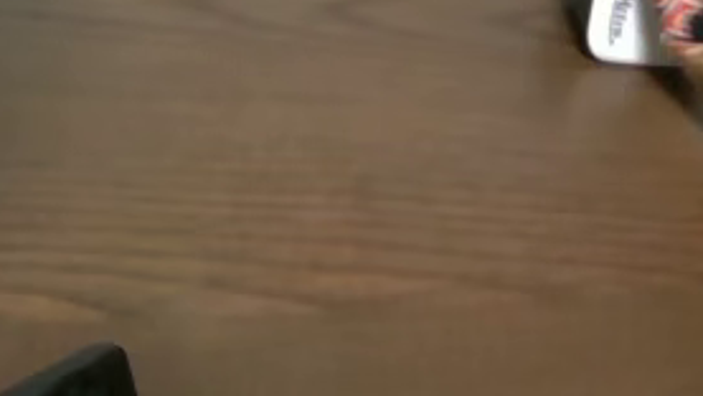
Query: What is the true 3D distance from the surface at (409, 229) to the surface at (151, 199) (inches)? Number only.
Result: 4.3
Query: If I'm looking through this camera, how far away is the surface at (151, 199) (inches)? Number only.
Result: 14.8
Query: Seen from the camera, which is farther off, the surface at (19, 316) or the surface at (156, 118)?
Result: surface at (156, 118)
